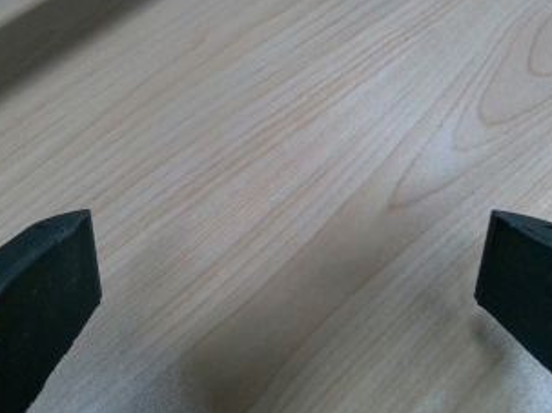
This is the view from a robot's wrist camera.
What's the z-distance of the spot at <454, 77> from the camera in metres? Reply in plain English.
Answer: The spot at <454, 77> appears at a camera distance of 0.205 m.
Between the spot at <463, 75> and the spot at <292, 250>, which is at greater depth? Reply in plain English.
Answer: In this photo, of the spot at <463, 75> and the spot at <292, 250>, the more distant one is the spot at <463, 75>.
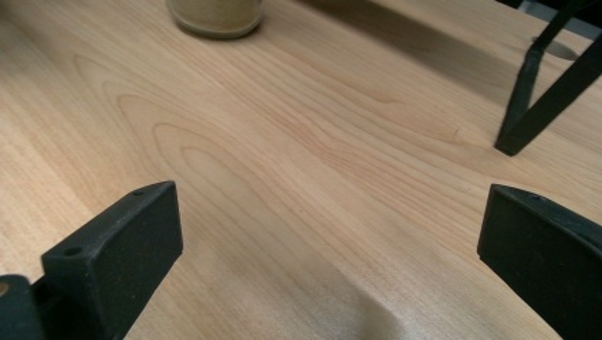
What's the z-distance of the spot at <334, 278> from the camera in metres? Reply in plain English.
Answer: The spot at <334, 278> appears at a camera distance of 0.153 m.
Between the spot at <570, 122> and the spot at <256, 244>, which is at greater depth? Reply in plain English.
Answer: In this photo, of the spot at <570, 122> and the spot at <256, 244>, the more distant one is the spot at <570, 122>.
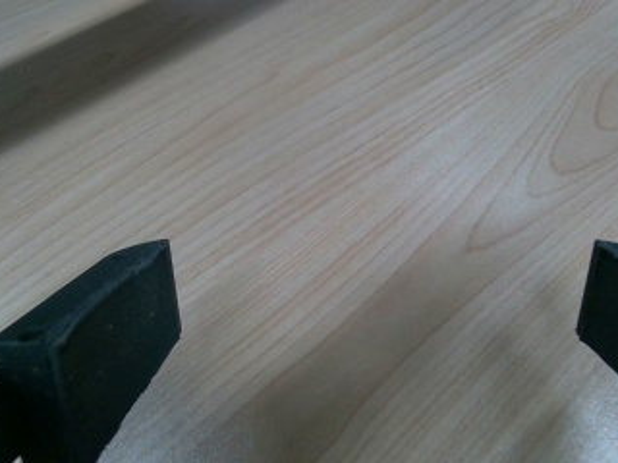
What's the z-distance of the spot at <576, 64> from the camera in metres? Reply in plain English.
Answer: The spot at <576, 64> appears at a camera distance of 0.234 m.
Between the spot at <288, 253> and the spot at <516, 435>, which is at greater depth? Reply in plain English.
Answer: In this photo, of the spot at <288, 253> and the spot at <516, 435>, the more distant one is the spot at <288, 253>.
